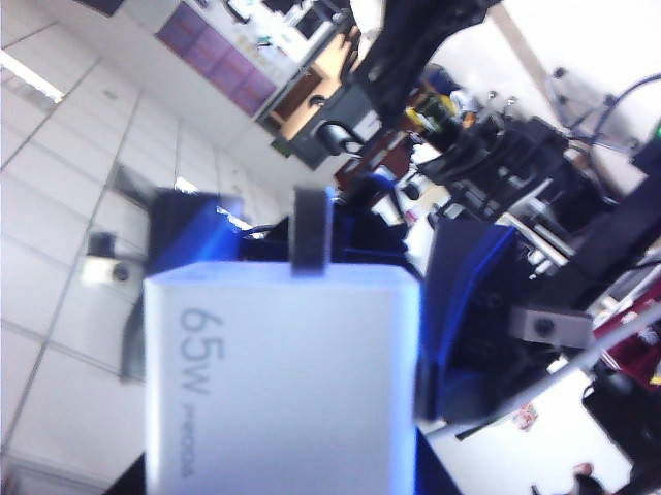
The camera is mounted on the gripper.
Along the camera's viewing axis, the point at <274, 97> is 627 centimetres out.
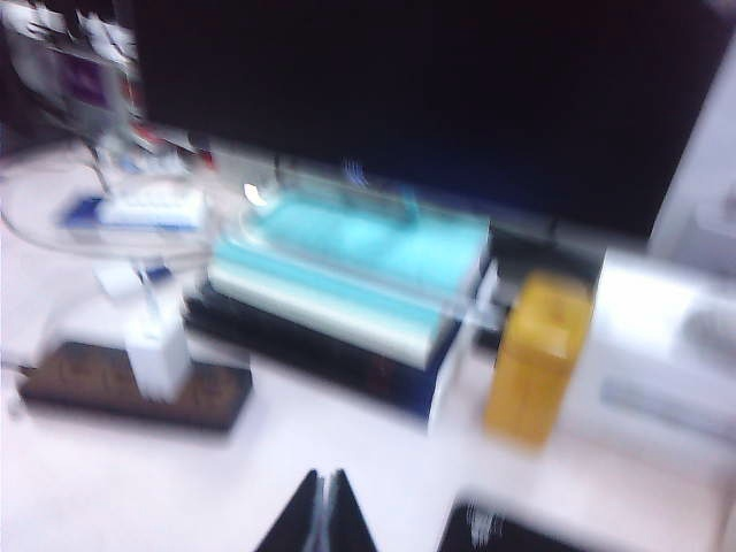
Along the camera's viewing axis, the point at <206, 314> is 55 centimetres out.
